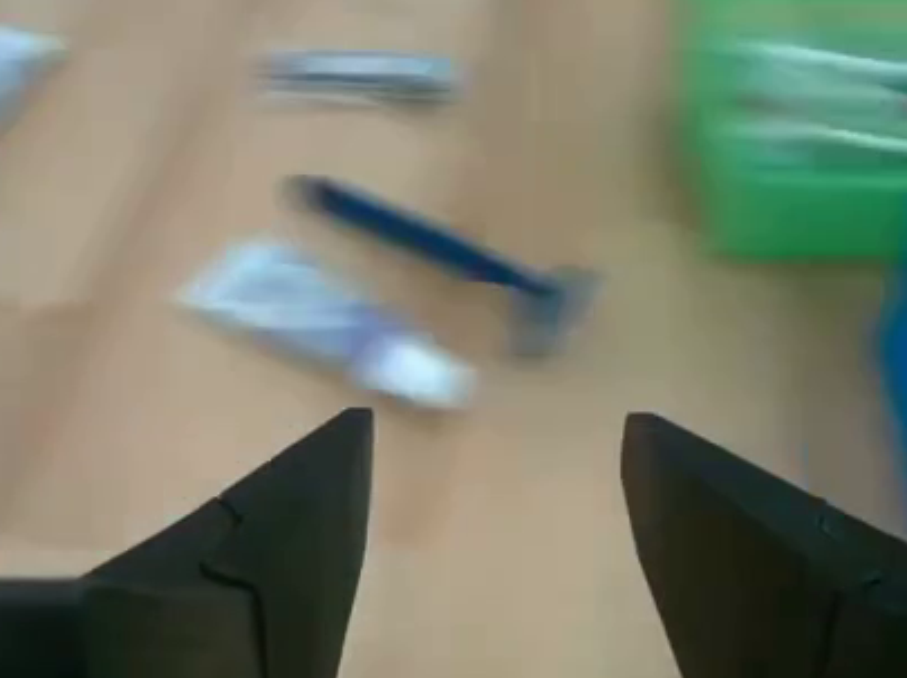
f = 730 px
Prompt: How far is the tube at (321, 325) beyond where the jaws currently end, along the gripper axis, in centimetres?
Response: 12.3 centimetres

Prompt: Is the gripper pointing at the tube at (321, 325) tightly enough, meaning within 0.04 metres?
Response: No

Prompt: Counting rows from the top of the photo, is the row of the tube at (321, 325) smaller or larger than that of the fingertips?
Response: Smaller

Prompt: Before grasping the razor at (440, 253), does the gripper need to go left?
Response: Yes

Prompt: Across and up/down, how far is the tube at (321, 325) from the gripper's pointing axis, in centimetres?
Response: 5.1 centimetres left and 3.1 centimetres down

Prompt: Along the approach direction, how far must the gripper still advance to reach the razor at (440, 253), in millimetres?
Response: 150 millimetres

